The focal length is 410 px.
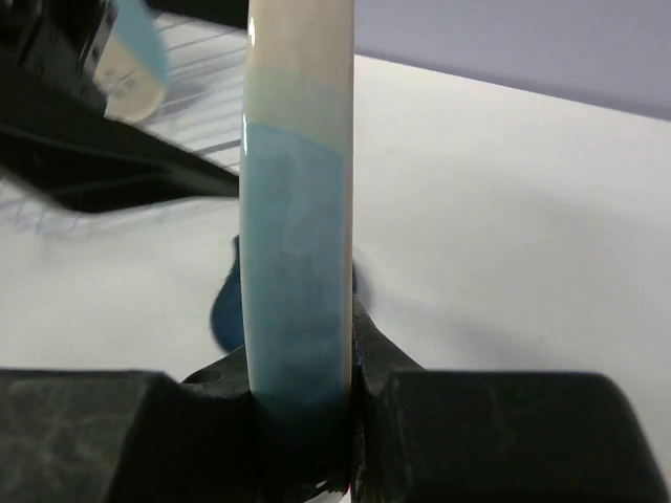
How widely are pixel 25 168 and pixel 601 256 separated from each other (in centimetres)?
44.9

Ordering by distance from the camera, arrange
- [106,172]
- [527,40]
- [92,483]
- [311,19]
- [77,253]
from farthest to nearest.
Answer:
[77,253]
[527,40]
[106,172]
[311,19]
[92,483]

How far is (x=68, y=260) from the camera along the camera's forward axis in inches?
21.70

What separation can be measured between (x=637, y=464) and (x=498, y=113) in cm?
53.8

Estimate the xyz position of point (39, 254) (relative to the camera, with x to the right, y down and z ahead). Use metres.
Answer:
(-0.426, 0.007, 0.569)

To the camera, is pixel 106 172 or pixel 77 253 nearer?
pixel 106 172

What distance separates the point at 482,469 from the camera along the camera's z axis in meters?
0.029

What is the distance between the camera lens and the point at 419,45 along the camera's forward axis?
21.54 inches

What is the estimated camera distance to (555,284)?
400 mm

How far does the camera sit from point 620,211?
16.47 inches

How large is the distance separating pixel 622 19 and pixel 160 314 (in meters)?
0.582

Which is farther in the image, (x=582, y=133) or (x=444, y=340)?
(x=582, y=133)

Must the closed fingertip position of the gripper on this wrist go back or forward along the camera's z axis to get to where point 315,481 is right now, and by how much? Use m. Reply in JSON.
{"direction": "back", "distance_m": 0.074}

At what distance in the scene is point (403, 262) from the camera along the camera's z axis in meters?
0.445

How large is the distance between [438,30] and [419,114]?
10.4 centimetres

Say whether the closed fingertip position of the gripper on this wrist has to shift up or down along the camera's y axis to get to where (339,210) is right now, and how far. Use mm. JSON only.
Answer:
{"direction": "up", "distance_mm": 25}

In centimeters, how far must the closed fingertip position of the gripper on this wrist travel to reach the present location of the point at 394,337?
27.6

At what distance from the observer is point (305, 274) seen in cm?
6.9

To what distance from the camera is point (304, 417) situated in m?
0.071

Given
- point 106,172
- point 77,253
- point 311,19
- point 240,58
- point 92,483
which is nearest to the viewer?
point 92,483

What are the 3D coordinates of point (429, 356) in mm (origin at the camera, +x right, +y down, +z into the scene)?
(82, 103, 395)

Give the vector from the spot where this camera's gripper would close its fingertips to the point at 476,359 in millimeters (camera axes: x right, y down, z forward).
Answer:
(129, 85, 235)

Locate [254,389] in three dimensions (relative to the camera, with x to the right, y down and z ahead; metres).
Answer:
(-0.014, 0.022, 0.064)

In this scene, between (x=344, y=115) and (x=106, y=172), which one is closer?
(x=344, y=115)

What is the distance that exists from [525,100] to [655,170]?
6.45 inches

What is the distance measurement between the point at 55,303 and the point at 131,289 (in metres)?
0.111

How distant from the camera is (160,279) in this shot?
504 millimetres
